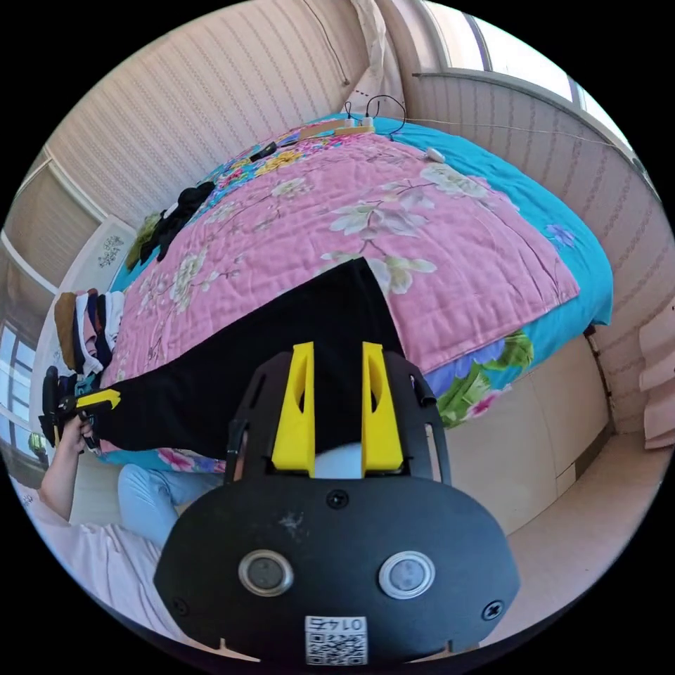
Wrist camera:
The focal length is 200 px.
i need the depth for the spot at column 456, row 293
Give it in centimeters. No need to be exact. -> 22
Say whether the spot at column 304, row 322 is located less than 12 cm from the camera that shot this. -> no
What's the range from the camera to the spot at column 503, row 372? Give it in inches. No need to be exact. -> 8
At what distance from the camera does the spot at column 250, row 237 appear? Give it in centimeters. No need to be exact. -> 41
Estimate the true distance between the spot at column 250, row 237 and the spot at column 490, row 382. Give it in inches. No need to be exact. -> 22
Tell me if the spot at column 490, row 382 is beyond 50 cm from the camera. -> no
